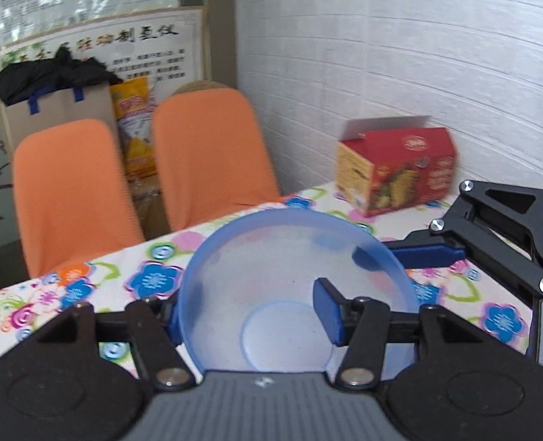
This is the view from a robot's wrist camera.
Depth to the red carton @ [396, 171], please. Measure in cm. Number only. 53.6
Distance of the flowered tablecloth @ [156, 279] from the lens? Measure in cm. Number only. 44.3
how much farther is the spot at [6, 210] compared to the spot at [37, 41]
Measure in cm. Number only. 25.6
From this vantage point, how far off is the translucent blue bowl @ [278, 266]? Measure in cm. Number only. 14.9
